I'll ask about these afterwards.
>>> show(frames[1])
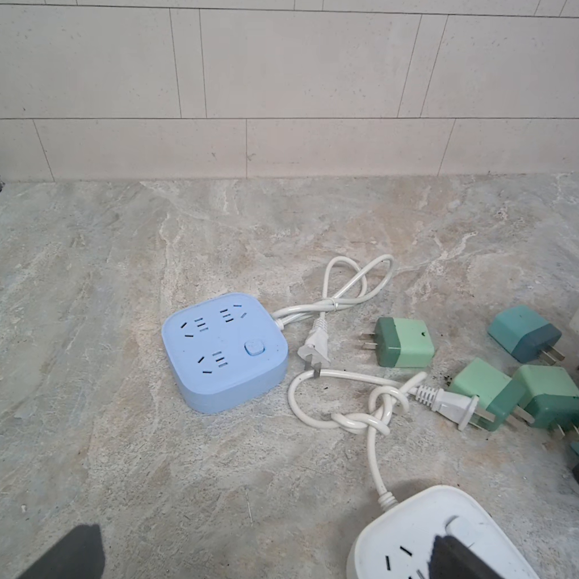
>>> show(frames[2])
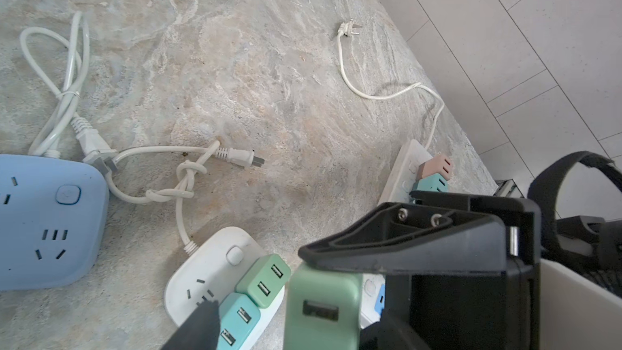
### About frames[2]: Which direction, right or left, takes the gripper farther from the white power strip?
right

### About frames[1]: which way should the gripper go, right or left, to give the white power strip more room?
left

